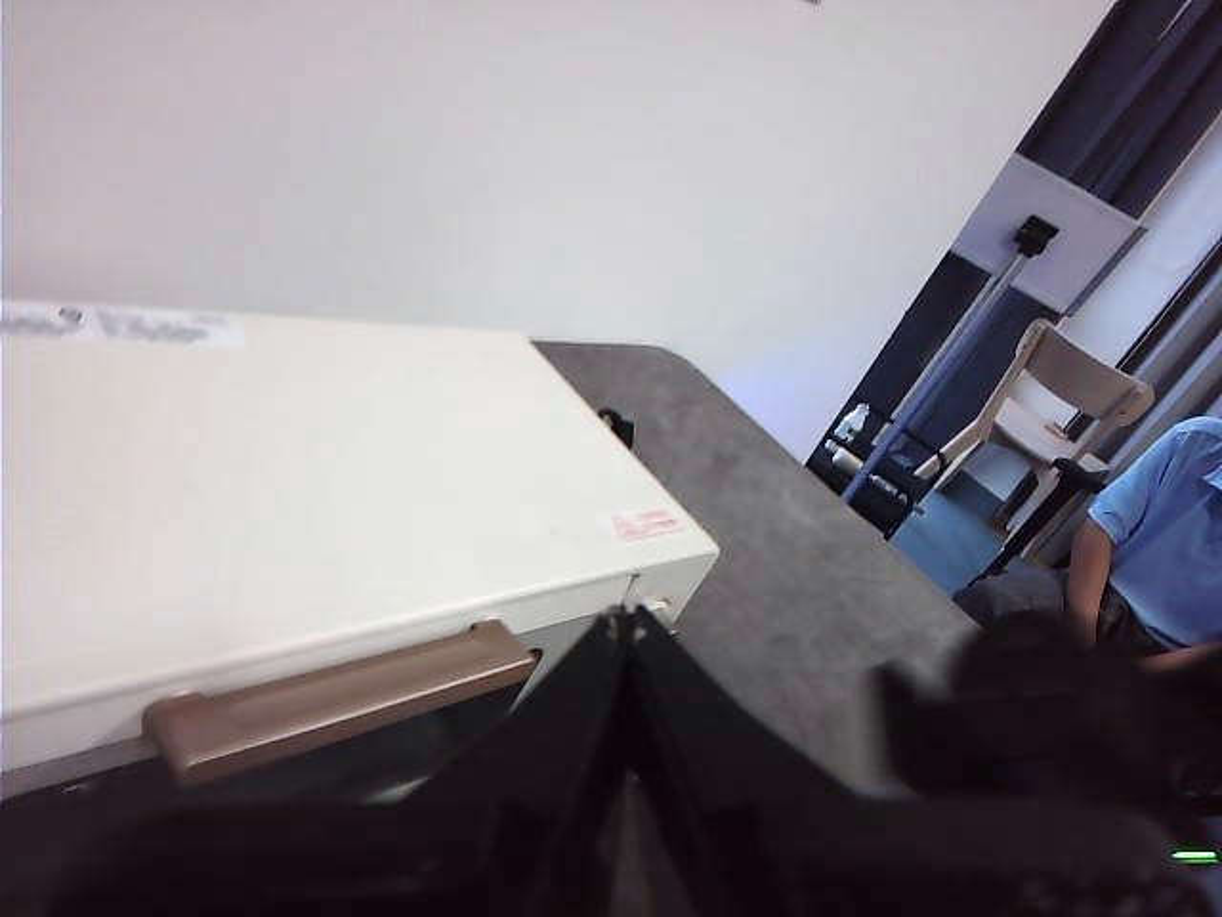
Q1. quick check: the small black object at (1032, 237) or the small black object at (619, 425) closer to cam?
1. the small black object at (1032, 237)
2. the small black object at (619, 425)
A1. 2.

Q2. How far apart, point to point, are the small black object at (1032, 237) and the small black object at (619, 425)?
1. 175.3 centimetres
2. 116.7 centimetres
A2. 2.

